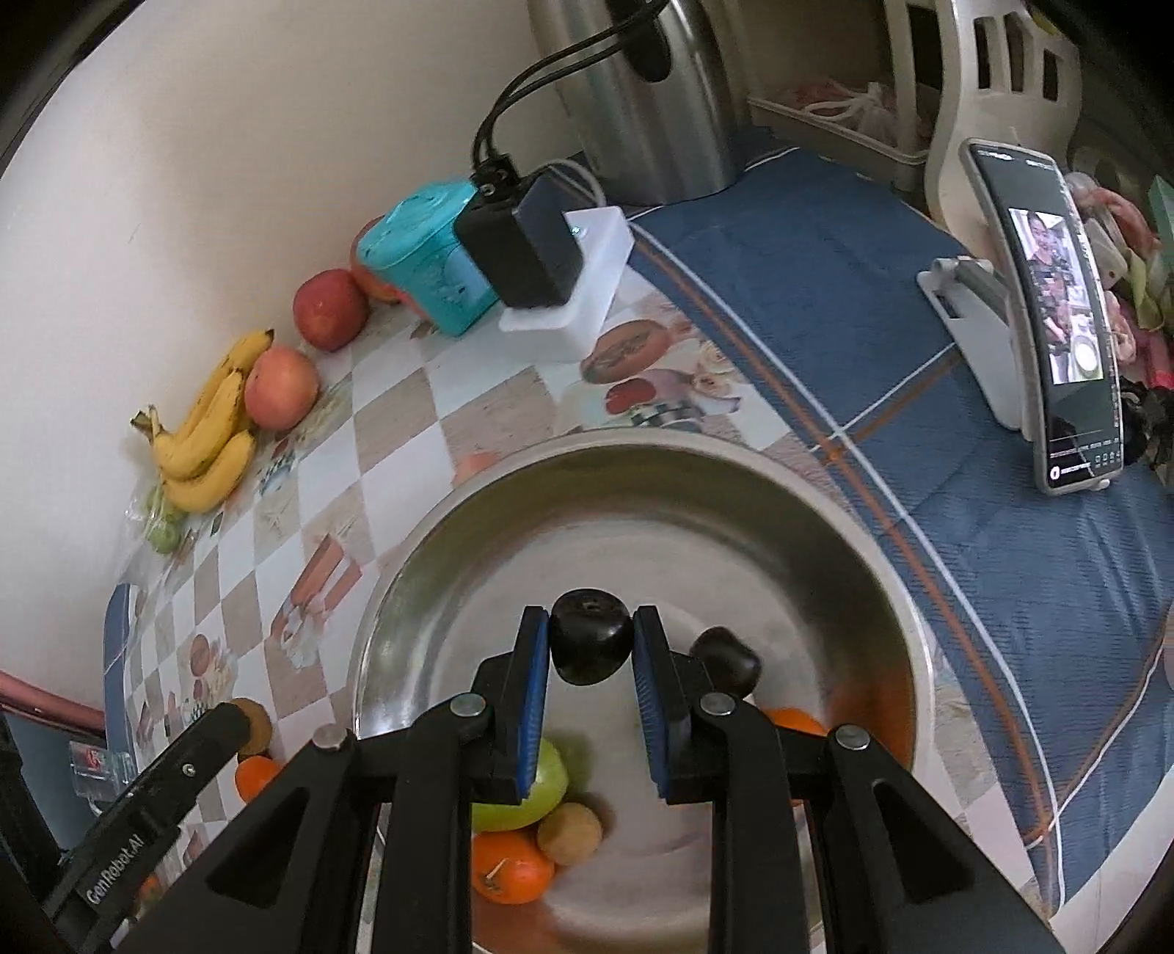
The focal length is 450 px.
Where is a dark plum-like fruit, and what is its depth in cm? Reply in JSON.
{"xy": [591, 646], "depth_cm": 11.3}
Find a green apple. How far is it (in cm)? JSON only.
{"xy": [547, 797], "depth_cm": 13.8}
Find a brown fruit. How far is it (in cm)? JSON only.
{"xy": [571, 834], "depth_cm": 13.3}
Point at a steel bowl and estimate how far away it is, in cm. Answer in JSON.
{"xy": [734, 470], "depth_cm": 15.6}
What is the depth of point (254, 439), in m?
0.333
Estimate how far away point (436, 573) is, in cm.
19.6
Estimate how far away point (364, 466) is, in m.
0.270
